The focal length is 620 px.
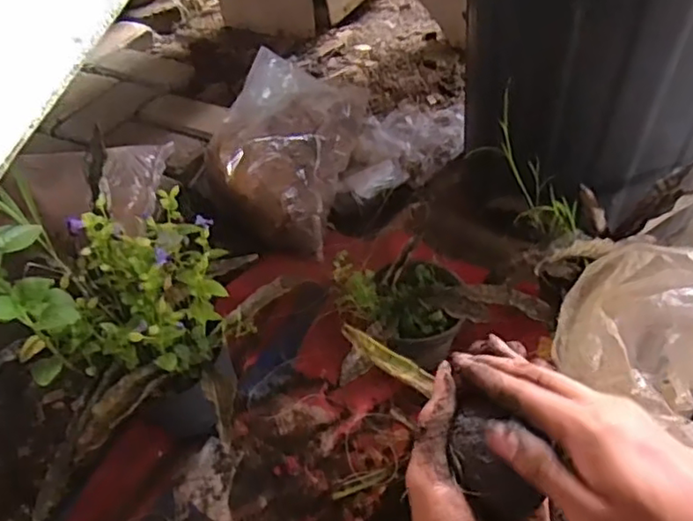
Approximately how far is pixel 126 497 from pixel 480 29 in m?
0.75

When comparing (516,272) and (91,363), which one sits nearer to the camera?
(91,363)

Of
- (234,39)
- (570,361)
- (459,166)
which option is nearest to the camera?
(570,361)

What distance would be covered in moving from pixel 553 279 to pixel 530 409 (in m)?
0.54

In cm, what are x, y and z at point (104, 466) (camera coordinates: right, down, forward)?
(-29.5, 25.1, 75.2)

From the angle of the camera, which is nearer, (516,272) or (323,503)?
(323,503)

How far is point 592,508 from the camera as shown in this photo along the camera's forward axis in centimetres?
26.9

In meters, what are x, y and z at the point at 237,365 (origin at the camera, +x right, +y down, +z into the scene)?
(-0.149, 0.143, 0.848)

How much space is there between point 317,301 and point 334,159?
0.27m

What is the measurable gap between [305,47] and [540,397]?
50.03 inches

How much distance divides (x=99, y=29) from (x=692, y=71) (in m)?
0.65

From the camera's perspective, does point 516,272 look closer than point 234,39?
Yes

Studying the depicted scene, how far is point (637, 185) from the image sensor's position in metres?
0.85

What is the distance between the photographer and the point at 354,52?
1403 millimetres

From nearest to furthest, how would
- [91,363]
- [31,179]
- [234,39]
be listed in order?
[91,363]
[31,179]
[234,39]

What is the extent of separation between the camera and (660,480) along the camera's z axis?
26.7 cm

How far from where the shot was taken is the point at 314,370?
0.81 metres

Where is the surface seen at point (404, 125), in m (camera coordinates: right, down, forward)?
(0.107, -0.249, 1.152)

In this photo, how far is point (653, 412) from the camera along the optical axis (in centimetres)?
54.5

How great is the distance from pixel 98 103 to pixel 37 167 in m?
0.35

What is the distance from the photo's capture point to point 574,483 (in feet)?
0.91

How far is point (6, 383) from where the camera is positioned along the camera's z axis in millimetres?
804

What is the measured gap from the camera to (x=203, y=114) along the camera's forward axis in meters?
1.19
